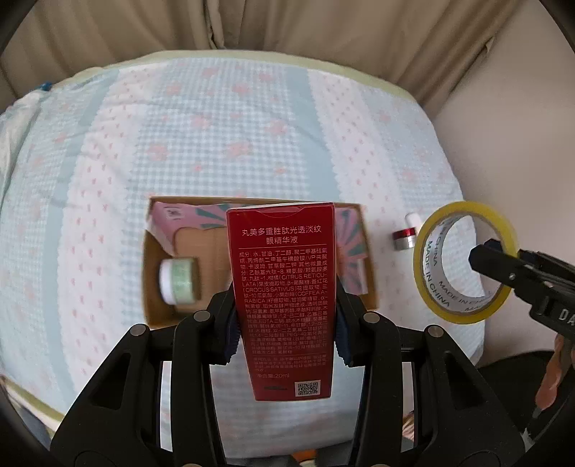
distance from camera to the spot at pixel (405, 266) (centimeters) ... 42.1
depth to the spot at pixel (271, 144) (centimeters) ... 43.3
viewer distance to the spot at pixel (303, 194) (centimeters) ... 41.1
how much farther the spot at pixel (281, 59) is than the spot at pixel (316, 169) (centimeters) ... 13.4
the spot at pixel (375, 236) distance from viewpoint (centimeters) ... 42.5
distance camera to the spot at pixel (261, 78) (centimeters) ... 50.7
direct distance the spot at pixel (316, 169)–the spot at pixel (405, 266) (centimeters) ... 28.3
